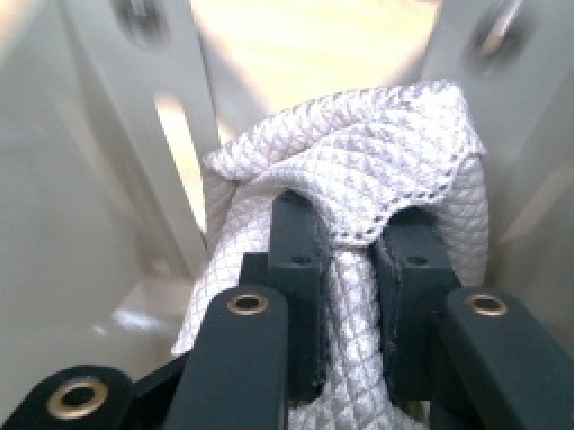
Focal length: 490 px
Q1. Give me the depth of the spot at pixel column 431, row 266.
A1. 3.0 inches.

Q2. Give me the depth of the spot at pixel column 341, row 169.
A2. 3.6 inches.

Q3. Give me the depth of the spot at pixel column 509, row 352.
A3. 2.4 inches.

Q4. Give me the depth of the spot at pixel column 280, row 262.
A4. 3.1 inches.

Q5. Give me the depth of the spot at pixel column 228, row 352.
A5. 2.4 inches.

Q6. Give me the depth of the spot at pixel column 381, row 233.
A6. 3.5 inches.

